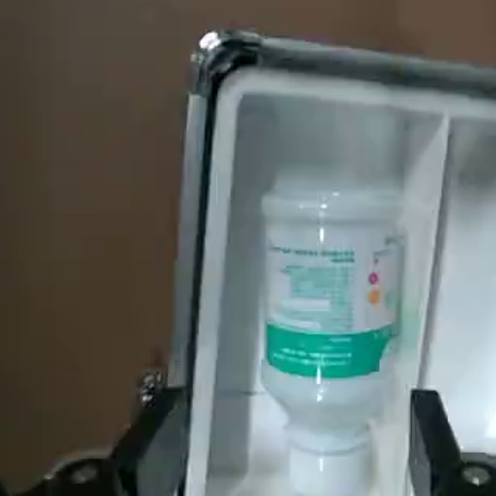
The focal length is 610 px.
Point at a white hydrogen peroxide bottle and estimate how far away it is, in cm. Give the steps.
Location: (331, 206)
Edges: (267, 305), (397, 306)
Size in pixels = √((397 - 267)² + (306 - 305)²) = 130 px
Actual size ≈ 4.1 cm
Depth = focal length × actual size / size in pixels = 610 × 4.1 / 130 = 19.2 cm
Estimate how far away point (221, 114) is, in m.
0.171
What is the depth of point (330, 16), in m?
0.289
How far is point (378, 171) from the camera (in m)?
0.204
